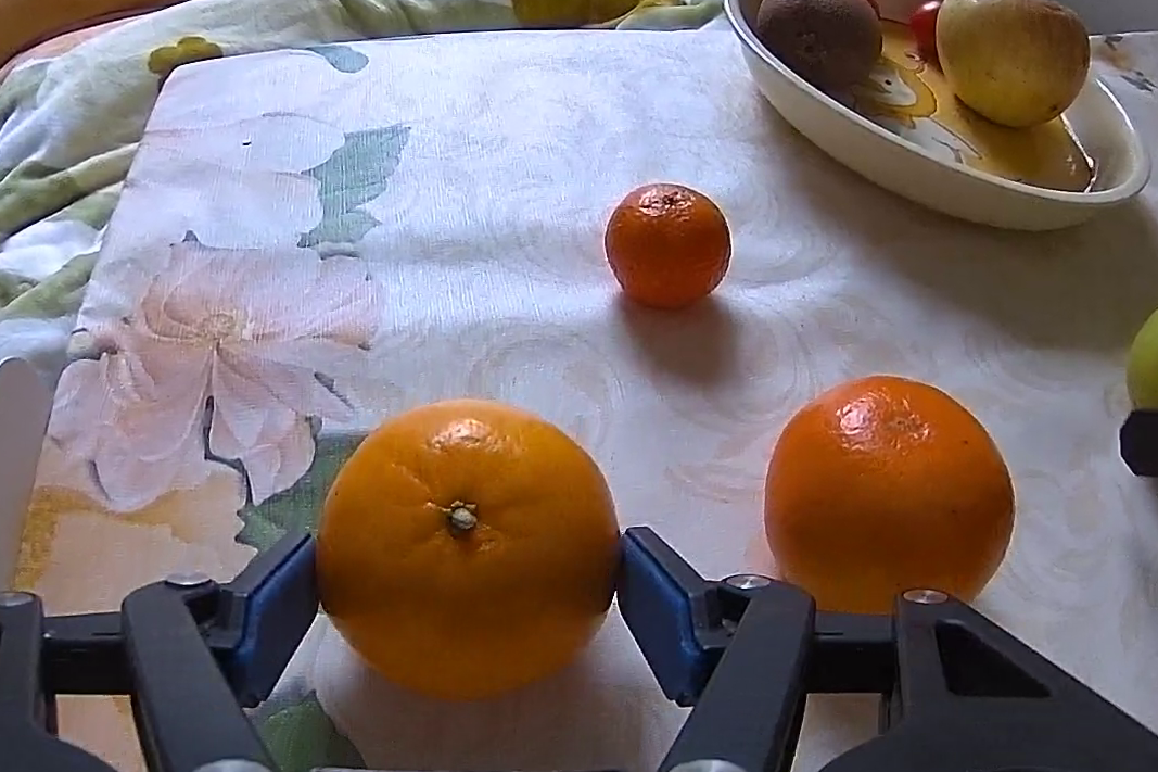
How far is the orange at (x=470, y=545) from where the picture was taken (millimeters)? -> 125 millimeters.
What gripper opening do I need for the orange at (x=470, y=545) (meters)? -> 0.051 meters.
